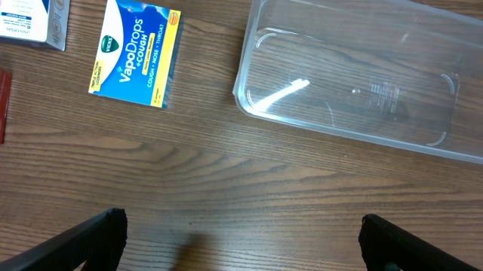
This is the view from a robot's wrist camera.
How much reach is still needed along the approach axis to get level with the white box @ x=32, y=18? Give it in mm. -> 209 mm
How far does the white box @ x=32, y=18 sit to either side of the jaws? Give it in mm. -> left by 217 mm
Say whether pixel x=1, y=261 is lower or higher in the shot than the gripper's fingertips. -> lower
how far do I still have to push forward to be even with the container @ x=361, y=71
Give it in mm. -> 260 mm
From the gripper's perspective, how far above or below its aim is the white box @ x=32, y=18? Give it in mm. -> up by 71 mm
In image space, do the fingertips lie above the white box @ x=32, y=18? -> no
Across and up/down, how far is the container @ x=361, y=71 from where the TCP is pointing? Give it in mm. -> right by 159 mm, up by 7 mm
